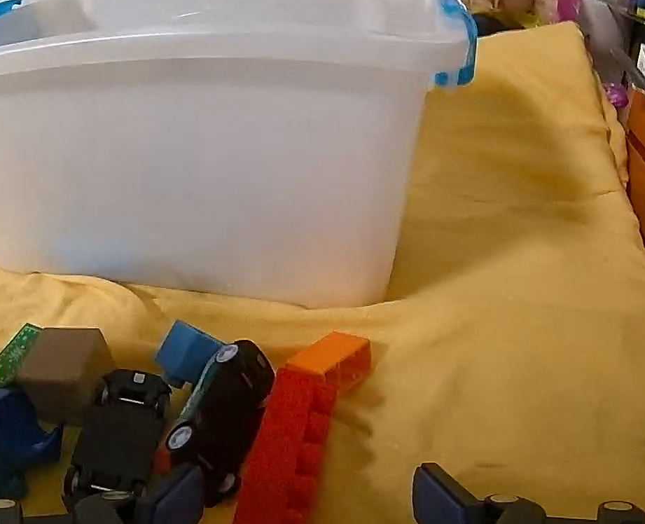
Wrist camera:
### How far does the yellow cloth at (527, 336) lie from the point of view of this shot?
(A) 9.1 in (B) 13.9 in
(A) 9.1 in

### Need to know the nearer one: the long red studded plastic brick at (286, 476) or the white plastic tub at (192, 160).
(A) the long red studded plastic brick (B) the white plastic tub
(A) the long red studded plastic brick

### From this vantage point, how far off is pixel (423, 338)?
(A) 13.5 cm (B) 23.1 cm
(B) 23.1 cm

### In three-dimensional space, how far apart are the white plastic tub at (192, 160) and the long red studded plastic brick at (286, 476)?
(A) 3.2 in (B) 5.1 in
(B) 5.1 in

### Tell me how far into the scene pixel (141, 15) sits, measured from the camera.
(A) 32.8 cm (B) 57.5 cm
(A) 32.8 cm

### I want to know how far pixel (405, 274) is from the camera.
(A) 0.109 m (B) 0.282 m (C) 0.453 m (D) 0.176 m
(B) 0.282 m

